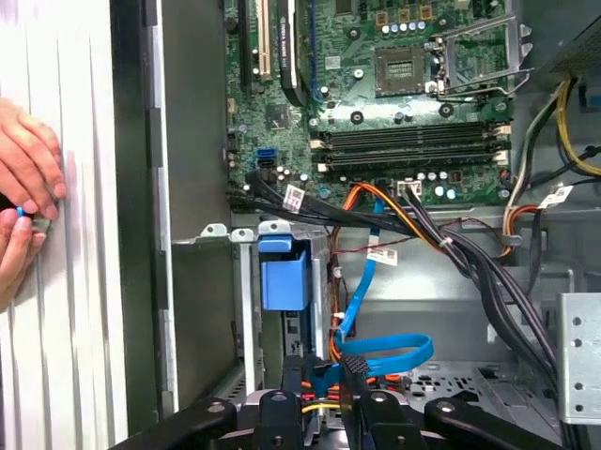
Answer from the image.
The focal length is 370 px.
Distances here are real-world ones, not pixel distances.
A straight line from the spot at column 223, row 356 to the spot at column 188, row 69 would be 234 mm long.
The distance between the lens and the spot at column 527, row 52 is 280 mm.
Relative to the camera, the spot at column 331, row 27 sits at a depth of 335 mm.
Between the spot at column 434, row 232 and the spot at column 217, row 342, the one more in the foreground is the spot at column 434, row 232.
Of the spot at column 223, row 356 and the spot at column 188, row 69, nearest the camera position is the spot at column 188, row 69.
